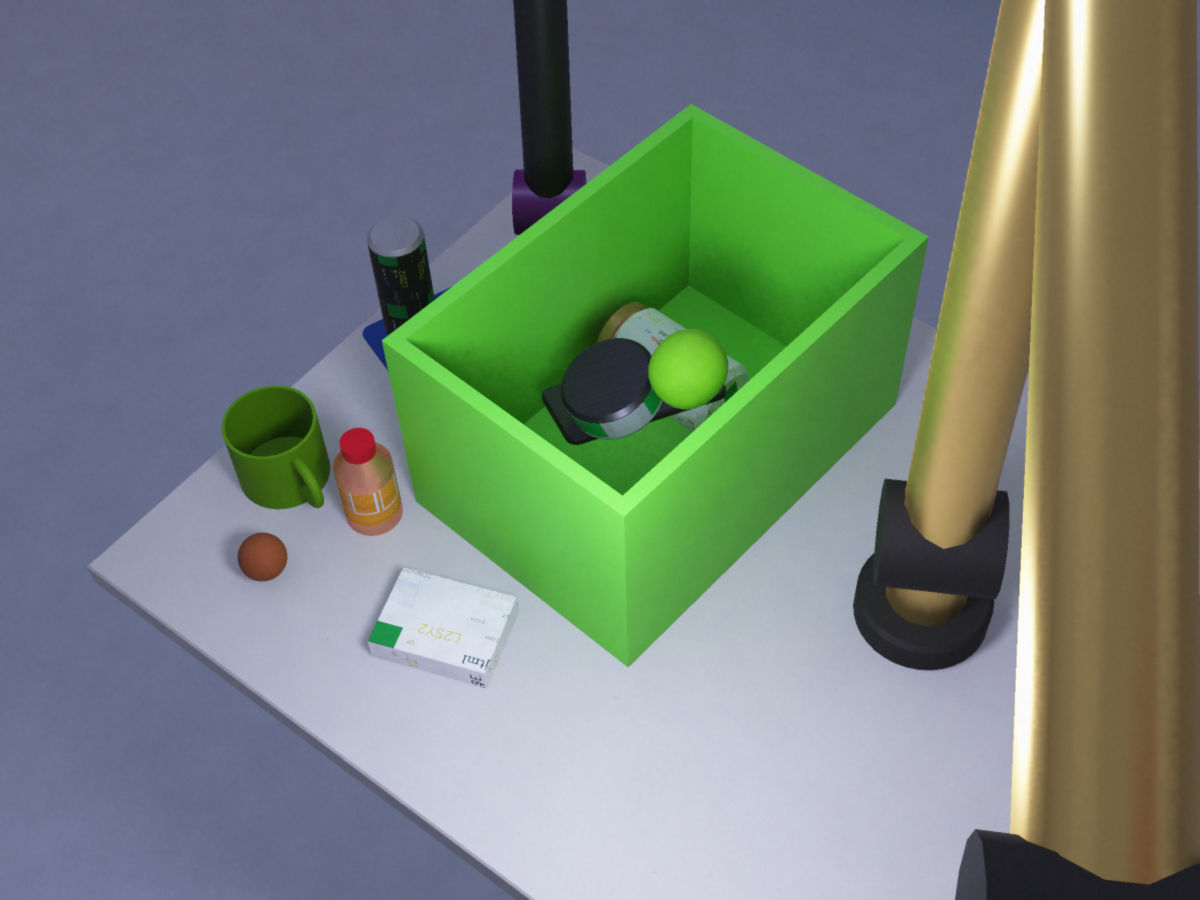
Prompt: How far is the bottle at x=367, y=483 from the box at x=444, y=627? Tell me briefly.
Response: The distance is about 0.14 m.

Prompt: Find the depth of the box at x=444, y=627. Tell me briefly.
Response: It's 1.29 m away.

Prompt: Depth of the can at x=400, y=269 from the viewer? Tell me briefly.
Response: 1.43 m from the camera.

